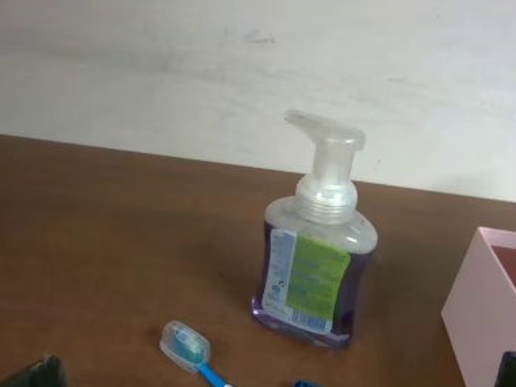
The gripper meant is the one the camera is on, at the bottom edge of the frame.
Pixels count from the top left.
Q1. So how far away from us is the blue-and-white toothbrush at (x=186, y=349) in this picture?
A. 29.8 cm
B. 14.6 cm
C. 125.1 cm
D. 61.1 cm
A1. A

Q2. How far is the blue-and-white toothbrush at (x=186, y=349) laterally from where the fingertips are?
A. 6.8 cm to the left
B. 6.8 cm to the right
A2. A

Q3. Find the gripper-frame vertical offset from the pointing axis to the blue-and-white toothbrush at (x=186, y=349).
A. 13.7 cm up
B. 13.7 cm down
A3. B

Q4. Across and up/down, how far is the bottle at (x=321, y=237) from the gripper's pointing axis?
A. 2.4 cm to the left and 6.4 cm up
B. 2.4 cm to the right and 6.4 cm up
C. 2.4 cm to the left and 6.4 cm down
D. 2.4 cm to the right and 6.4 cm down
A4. D

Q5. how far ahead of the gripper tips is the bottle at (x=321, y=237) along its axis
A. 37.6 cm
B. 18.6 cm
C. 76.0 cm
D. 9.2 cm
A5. B

